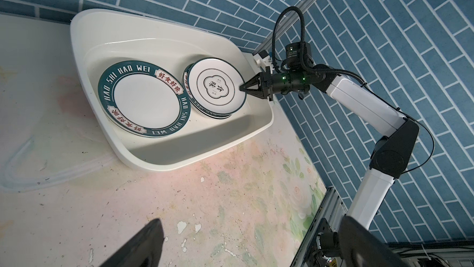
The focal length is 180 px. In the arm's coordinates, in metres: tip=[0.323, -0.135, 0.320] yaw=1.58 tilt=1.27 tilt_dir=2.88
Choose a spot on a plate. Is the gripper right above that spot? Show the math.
Plate: at (143, 97)
Going straight down, the gripper lands at: (120, 258)
Gap right in the picture ≈ -0.069 m (measured in the arm's xy plane; from this camera angle, the point appears right of the landing spot)
Gap up in the picture ≈ 0.261 m
Picture right, in the arm's axes = (cos(yaw), sin(yaw)) = (cos(1.58), sin(1.58)) = (-0.009, 1.000)
Picture up, in the arm's axes = (-sin(yaw), cos(yaw)) = (-1.000, -0.009)
Move = gap right · picture right + gap up · picture up = -0.069 · (-0.009, 1.000) + 0.261 · (-1.000, -0.009) = (-0.260, -0.071) m
New position = tip + move = (0.323, -0.135) + (-0.260, -0.071) = (0.063, -0.206) m
Length of the move = √((-0.260)² + (-0.071)²) = 0.270 m
Lined up (within 0.02 m)? 0.270 ≥ 0.02, so no
